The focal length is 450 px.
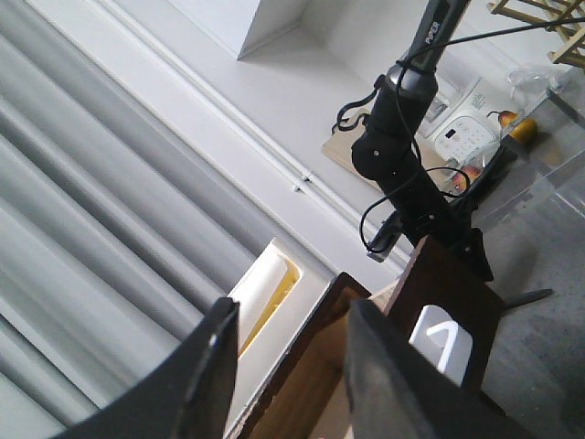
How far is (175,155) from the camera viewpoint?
1169mm

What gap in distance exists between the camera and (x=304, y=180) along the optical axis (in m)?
1.22

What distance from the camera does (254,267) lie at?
17.88 inches

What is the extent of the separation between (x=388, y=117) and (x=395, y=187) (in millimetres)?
87

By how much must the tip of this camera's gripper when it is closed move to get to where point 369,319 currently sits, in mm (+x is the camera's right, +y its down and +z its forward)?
(18, -7, -16)

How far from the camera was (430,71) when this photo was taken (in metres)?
0.46

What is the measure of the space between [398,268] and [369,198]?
24.7 cm

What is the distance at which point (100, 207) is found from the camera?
1.00 meters

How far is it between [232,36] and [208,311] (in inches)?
55.42

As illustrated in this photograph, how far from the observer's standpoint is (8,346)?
0.75 m

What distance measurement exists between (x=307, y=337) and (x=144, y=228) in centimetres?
68.1

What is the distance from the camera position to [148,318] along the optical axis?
0.87 metres

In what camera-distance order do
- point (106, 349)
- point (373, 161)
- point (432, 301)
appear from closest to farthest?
point (432, 301) < point (373, 161) < point (106, 349)

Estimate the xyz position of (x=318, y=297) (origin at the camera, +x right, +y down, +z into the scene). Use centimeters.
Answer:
(2.5, 9.3, 43.3)

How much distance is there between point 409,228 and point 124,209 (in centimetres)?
68.0

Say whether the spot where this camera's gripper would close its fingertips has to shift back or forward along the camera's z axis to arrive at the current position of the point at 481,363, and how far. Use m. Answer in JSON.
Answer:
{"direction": "forward", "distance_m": 0.193}

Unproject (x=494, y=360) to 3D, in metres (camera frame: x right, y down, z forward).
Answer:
(0.234, 0.185, 0.529)

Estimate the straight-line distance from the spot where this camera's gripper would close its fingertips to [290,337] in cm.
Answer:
29.4

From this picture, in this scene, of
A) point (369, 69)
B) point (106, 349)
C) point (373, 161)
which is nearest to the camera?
point (373, 161)

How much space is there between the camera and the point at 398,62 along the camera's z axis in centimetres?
46.6

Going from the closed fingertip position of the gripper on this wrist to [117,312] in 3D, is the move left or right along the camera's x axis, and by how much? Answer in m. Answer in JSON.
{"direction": "left", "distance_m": 0.326}

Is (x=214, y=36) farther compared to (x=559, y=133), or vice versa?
(x=214, y=36)

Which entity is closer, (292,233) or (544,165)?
(544,165)

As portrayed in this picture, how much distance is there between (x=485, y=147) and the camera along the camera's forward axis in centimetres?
126.8

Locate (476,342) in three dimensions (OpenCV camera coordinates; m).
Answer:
(0.129, 0.099, 0.319)

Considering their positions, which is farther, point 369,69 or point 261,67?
point 369,69

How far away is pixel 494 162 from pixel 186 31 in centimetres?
97.5
